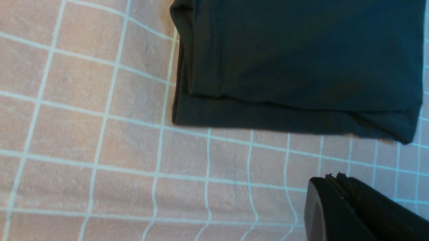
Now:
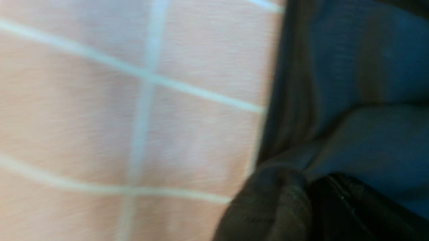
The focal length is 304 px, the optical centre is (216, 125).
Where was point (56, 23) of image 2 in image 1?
out of view
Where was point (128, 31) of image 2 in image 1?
out of view
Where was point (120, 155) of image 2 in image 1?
out of view
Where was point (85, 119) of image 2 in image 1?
out of view
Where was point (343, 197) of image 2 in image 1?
on the gripper
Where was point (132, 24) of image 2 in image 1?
out of view
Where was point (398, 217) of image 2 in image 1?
on the gripper
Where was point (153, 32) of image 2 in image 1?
out of view
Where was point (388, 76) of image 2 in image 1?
out of view
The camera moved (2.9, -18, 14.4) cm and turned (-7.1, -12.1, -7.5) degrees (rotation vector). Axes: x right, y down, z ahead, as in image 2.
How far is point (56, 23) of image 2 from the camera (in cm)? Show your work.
Same point in image 1: out of view, so can't triangulate
Depth: about 9.1 cm
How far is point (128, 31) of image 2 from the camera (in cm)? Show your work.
Same point in image 1: out of view, so can't triangulate
Depth: about 9.5 cm
